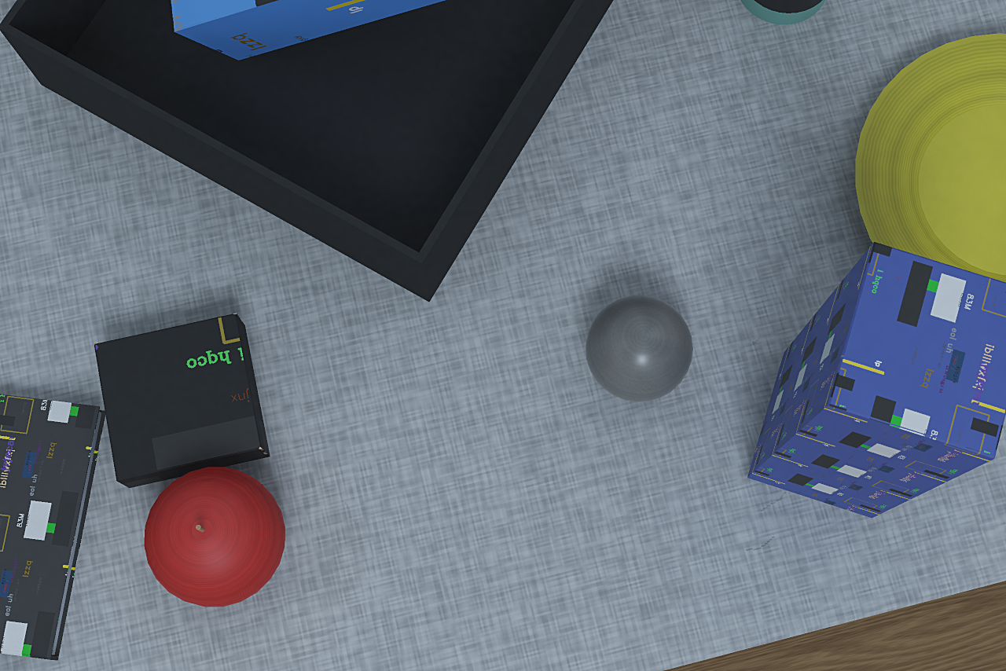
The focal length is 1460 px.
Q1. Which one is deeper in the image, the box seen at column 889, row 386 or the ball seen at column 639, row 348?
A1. the ball

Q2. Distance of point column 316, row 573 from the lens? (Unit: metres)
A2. 0.776 m

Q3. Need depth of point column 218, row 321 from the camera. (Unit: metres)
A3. 0.779 m

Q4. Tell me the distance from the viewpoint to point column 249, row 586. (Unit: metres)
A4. 0.730 m

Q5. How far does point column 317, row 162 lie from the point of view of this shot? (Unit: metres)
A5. 0.828 m

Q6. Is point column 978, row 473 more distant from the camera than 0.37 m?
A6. yes

